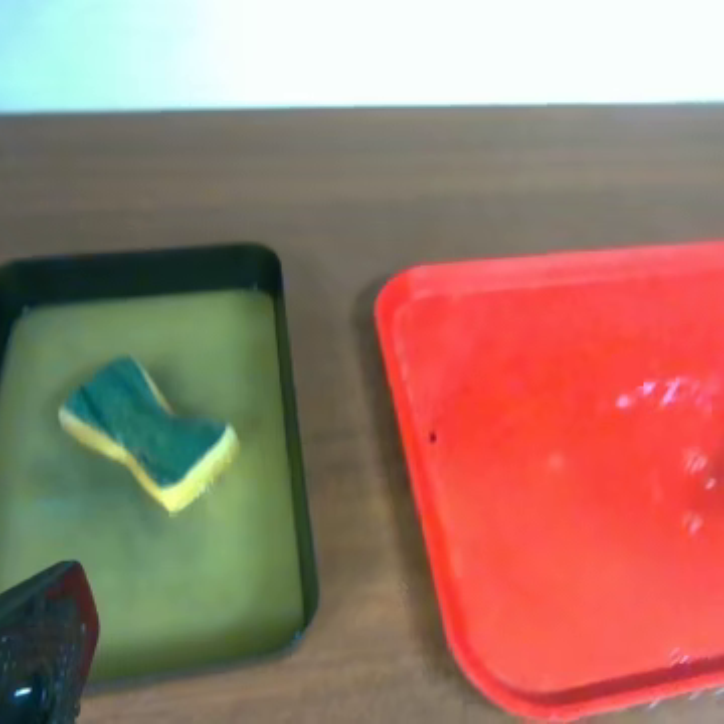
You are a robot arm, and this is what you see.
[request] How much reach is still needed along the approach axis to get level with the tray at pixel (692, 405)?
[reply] About 310 millimeters.
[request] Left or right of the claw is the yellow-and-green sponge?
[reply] I'd say left.
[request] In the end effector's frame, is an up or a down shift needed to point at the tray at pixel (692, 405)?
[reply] Move down.
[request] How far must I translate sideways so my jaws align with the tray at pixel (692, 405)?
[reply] Just about 183 millimeters to the right.
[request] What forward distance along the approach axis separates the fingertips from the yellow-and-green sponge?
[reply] That'd be 221 millimeters.
